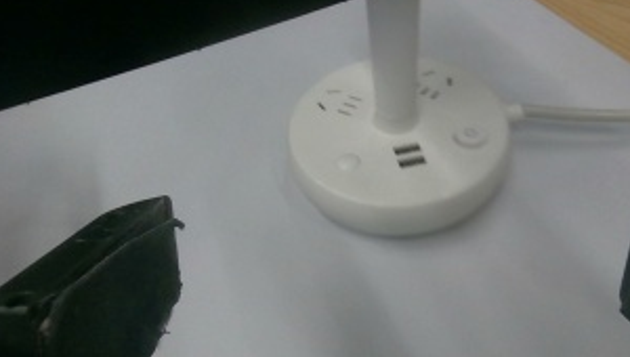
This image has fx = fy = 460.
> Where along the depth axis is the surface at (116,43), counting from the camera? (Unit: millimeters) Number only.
420
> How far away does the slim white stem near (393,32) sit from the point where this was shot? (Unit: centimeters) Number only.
19.1
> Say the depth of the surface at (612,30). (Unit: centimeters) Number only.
34.3
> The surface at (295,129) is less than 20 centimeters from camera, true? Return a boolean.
false
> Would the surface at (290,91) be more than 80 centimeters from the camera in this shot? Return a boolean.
false
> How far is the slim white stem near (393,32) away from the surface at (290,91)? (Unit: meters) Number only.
0.129
